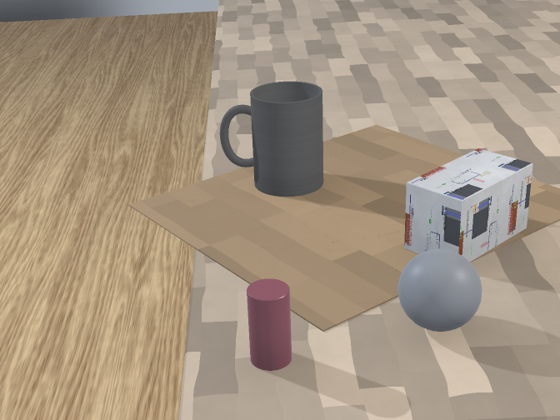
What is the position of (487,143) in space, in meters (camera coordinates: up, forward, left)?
(0.083, 1.084, -0.259)

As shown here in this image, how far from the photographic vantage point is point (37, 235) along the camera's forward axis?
2.520 metres

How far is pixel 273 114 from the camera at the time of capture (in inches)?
36.07

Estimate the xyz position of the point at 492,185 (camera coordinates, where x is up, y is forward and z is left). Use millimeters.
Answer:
(23, 794, -194)

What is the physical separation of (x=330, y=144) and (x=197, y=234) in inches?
11.27

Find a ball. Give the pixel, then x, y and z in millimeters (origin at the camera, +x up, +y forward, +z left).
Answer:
[440,290], at (-62, 669, -124)

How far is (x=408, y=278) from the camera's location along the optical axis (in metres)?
0.686

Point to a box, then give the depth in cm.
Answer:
(467, 204), 77.4 cm

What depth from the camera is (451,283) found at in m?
0.670

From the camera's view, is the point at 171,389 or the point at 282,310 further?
the point at 171,389

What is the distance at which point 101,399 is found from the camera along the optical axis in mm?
1803

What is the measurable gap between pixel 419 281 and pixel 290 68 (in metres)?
0.805

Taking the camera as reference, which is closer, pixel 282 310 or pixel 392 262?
pixel 282 310

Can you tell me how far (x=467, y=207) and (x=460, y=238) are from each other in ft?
0.096

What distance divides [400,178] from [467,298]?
1.096ft

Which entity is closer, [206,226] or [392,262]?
[392,262]

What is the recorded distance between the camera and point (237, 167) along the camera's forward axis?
1040 mm

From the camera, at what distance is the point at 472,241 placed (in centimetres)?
79.8

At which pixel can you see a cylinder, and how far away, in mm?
(269, 324), 646 mm

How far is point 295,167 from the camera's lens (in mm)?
941
